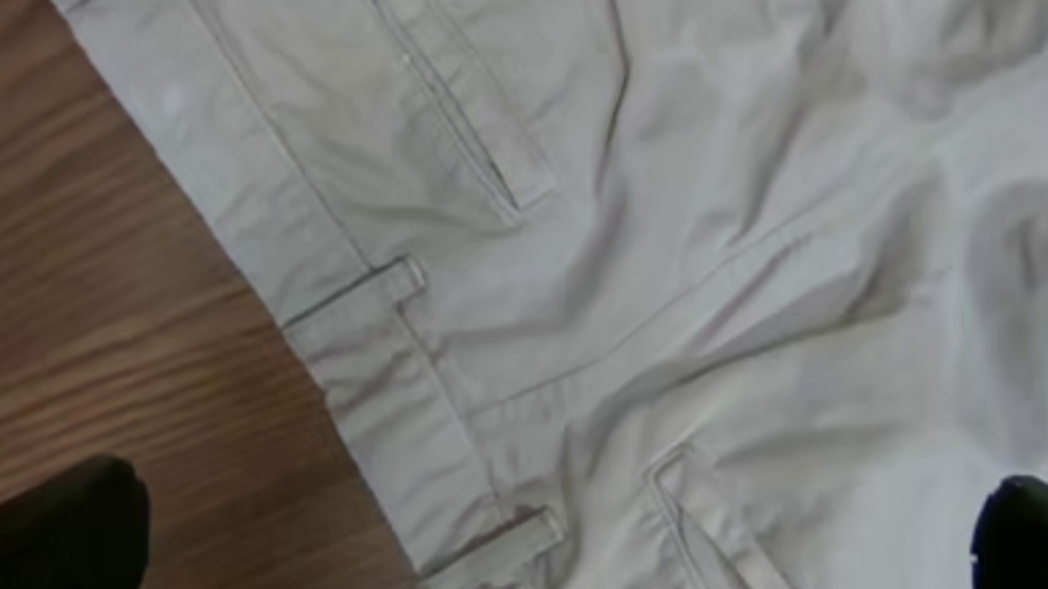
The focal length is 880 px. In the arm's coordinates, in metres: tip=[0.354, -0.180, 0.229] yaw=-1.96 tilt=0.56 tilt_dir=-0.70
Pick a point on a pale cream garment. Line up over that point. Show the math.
Pale cream garment: pixel (784, 195)
Going straight down, the gripper lands at: (447, 331)
Gap right in the image ≈ 0.134 m
Gap up in the image ≈ 0.054 m
Image right, in the arm's axes = (cos(yaw), sin(yaw)) = (cos(-1.96), sin(-1.96)) = (-0.379, -0.925)
Image up, in the arm's axes = (-sin(yaw), cos(yaw)) = (0.925, -0.379)
Move = gap right * image right + gap up * image up = 0.134 * (-0.379, -0.925) + 0.054 * (0.925, -0.379) = (-0.001, -0.144) m
Target = tip + move = (0.354, -0.180) + (-0.001, -0.144) = (0.353, -0.324) m
Length of the move = sqrt((-0.001)^2 + (-0.144)^2) = 0.144 m
Lined up before moving (within 0.02 m)? 0.144 >= 0.02, so no
